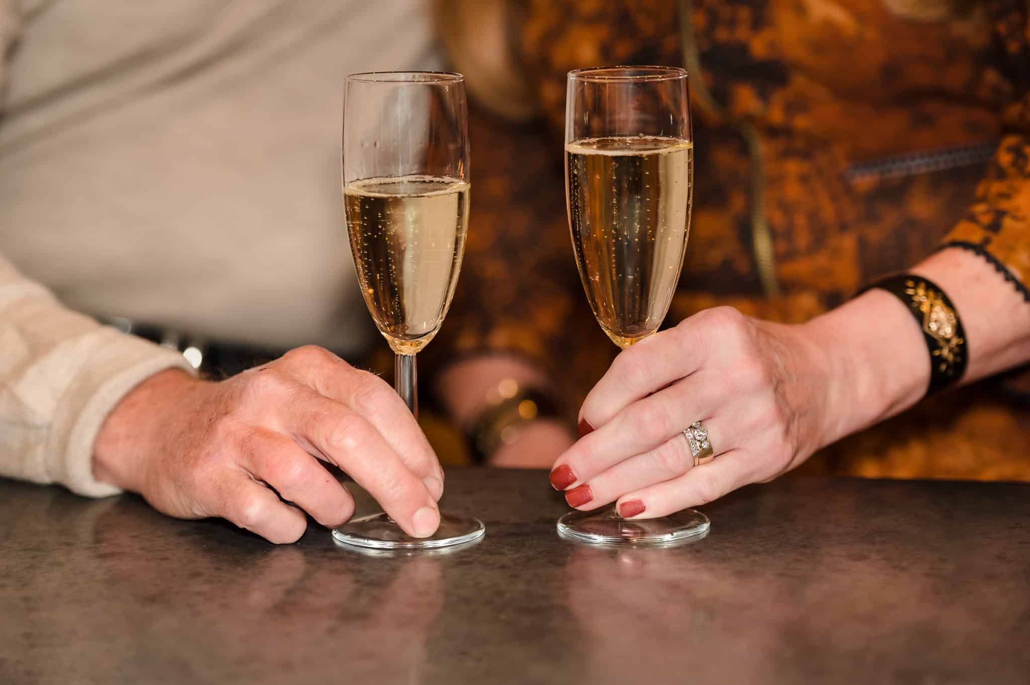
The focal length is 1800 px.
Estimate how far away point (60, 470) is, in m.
0.801
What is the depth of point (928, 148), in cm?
100.1
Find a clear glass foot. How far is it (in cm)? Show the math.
Pixel: (632, 528)
Edges: (559, 527), (708, 528)
Apparent span = √((708 - 559)² + (528 - 527)²) = 149 px
Real span ≈ 6.2 cm
Depth = focal length · real span / apparent span = 1800 · 6.2 / 149 = 74.9 cm
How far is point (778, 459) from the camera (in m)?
0.775
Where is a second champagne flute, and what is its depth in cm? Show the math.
Pixel: (407, 236)
Edges: (407, 72), (407, 545)
Apparent span = 545 - 72 = 473 px
Real span ≈ 19.1 cm
Depth = focal length · real span / apparent span = 1800 · 19.1 / 473 = 72.7 cm
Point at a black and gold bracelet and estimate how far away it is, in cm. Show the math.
Pixel: (932, 325)
Edges: (905, 274), (960, 379)
Apparent span = √((960 - 905)² + (379 - 274)²) = 119 px
Real span ≈ 5.7 cm
Depth = focal length · real span / apparent span = 1800 · 5.7 / 119 = 86.2 cm
